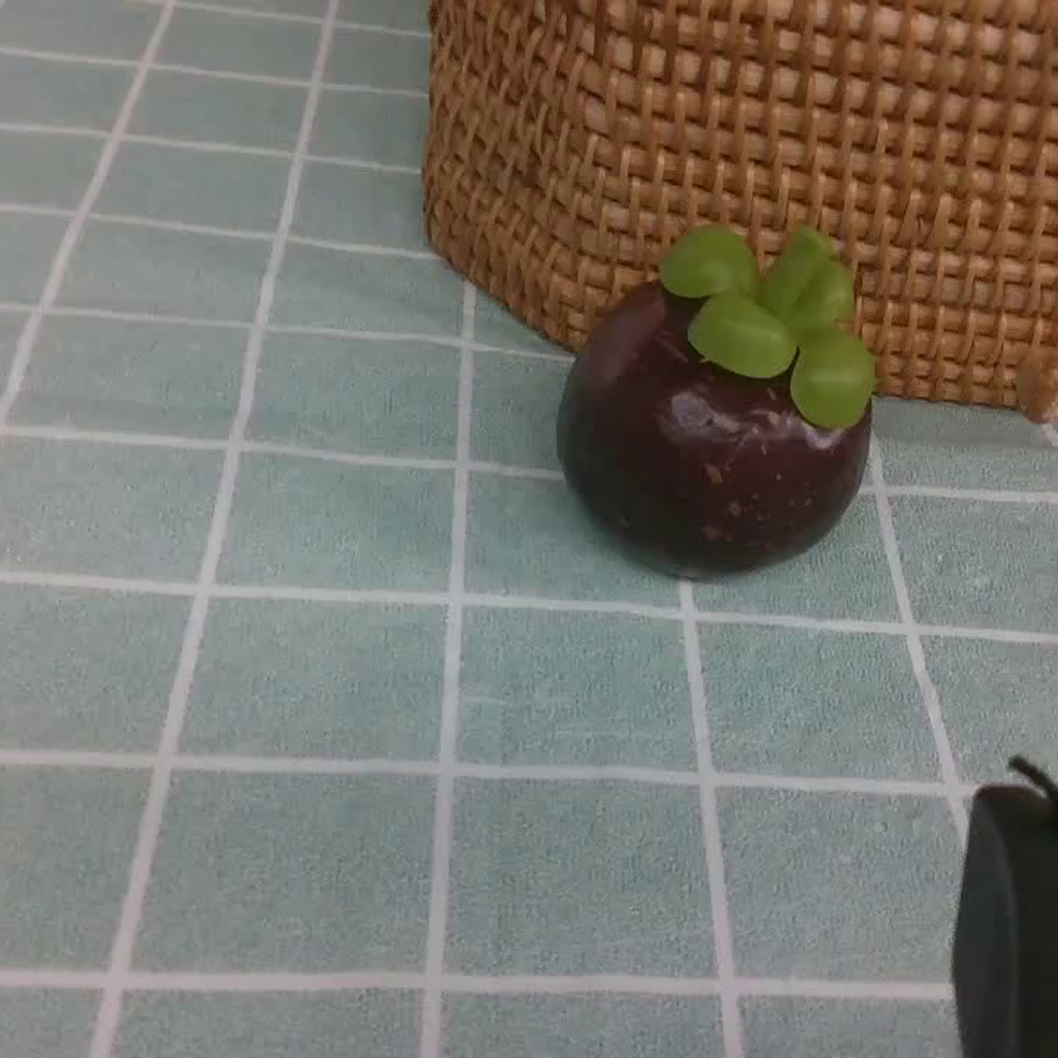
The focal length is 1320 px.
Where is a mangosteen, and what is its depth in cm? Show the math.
Pixel: (725, 379)
Endpoints: (713, 577), (719, 225)
Size in the image = √((719 - 713)² + (577 - 225)²) = 352 px
Real size ≈ 7.2 cm
Depth = focal length · real size / size in the image = 1320 · 7.2 / 352 = 27.0 cm
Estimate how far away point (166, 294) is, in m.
0.323
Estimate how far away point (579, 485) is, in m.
0.275
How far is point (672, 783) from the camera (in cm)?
24.7
